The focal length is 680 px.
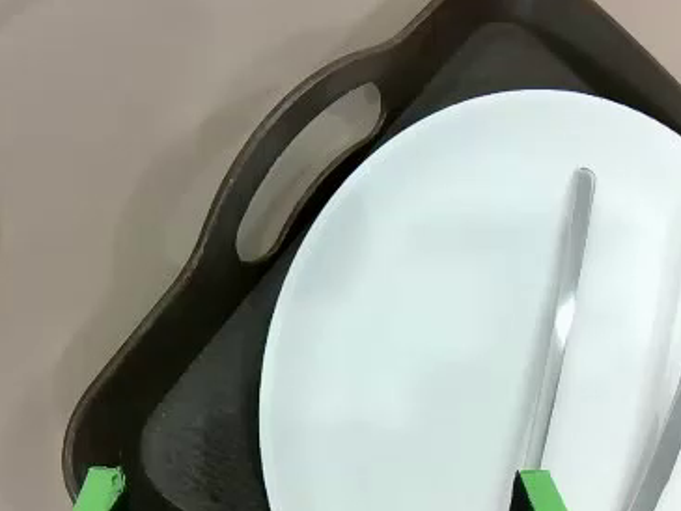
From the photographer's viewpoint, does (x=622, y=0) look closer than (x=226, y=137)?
No

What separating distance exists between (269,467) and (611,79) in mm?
228

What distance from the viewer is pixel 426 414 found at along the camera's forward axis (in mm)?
241

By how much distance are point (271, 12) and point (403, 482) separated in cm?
19.4

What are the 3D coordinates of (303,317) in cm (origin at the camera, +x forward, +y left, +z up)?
(23.1, 1.3, -2.1)

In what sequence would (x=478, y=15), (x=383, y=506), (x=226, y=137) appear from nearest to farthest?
(x=383, y=506) < (x=226, y=137) < (x=478, y=15)

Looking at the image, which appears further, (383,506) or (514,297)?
(514,297)

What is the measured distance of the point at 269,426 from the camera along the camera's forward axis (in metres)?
0.222

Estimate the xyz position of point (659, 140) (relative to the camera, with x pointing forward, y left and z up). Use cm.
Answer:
(27.7, -14.2, 5.3)

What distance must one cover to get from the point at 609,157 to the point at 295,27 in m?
0.143

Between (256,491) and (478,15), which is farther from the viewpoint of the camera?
(478,15)

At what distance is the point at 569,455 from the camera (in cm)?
25.1

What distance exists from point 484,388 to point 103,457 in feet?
0.468

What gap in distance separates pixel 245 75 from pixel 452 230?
0.102 meters

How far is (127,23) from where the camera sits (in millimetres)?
257

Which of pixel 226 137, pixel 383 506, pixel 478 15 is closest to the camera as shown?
pixel 383 506

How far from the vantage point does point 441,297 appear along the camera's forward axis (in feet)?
0.822

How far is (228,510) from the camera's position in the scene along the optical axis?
231mm

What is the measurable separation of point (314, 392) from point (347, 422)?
1.6 cm

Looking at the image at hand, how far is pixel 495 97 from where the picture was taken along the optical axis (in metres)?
0.259

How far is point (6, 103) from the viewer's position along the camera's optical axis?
241 millimetres

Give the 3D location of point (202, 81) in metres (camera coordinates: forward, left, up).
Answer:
(0.259, 0.054, 0.069)

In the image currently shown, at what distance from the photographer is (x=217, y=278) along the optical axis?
0.245 metres
